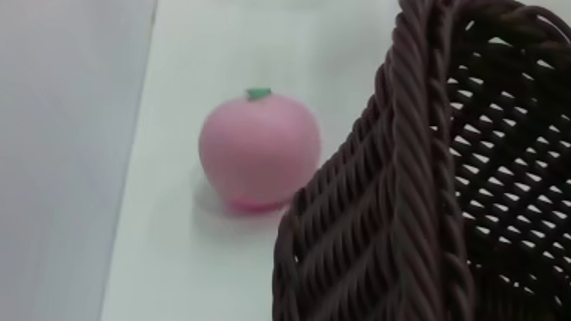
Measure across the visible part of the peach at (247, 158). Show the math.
Real span ≈ 6.4 cm
Edge pixels: (207, 179), (317, 123)
Span in the image = sqrt((317 - 207)^2 + (179 - 123)^2) = 123 px
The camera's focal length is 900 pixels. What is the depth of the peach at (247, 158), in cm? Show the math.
Depth = focal length * real span / span in the image = 900 * 6.4 / 123 = 46.8 cm
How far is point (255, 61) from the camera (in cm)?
58.0
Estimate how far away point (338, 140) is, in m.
0.512
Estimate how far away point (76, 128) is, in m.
0.472
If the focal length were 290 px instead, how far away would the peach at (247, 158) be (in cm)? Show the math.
Depth = focal length * real span / span in the image = 290 * 6.4 / 123 = 15.1 cm
